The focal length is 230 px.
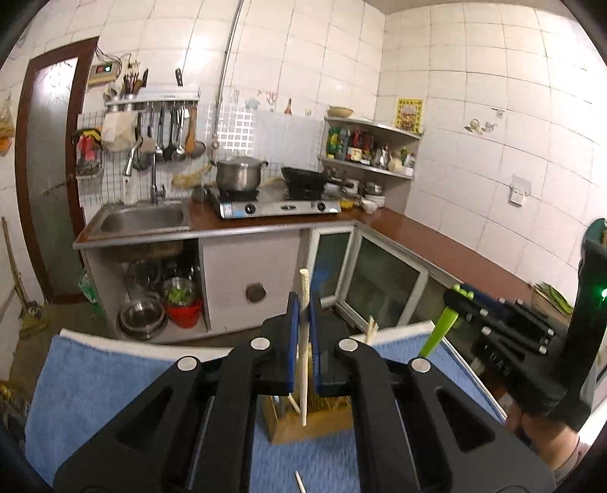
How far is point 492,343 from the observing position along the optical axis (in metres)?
0.096

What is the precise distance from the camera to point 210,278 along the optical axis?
1.110 meters

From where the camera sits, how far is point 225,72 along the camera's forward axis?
1.114 meters

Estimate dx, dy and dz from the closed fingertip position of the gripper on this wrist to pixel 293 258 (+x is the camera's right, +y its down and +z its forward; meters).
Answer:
(-0.059, 0.064, 1.232)

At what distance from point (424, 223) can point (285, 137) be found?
3.930 ft

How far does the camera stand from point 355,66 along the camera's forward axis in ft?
5.030

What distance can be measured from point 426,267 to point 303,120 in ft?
4.237

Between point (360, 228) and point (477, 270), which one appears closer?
point (477, 270)

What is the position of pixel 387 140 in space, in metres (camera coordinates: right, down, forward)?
(0.683, -0.815, 1.689)

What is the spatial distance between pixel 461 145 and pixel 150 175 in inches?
78.96

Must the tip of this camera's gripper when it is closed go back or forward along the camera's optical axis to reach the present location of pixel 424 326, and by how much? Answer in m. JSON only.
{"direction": "forward", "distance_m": 0.458}

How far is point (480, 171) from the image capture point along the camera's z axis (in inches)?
44.72

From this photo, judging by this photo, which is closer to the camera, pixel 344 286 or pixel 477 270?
pixel 477 270

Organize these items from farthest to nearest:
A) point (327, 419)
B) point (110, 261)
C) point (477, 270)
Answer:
point (477, 270) → point (110, 261) → point (327, 419)

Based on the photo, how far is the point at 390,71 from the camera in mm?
1558

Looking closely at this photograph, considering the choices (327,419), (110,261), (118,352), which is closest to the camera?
(327,419)

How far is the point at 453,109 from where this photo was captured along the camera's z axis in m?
1.195

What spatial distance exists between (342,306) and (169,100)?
5.667 ft

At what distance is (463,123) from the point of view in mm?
1161

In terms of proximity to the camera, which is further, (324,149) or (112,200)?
(324,149)

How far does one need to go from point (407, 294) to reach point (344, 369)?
1.214 metres

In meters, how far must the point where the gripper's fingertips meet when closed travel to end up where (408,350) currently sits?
0.518

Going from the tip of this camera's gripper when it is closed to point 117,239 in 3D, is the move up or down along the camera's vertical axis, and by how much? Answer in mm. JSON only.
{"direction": "up", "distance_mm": 43}

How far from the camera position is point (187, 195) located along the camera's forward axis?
4.396 feet

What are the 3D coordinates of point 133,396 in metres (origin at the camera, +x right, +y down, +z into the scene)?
(-0.310, 0.284, 0.268)

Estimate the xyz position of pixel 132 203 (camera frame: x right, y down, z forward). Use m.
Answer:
(-1.021, -0.228, 1.121)

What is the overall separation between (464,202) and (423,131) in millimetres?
613
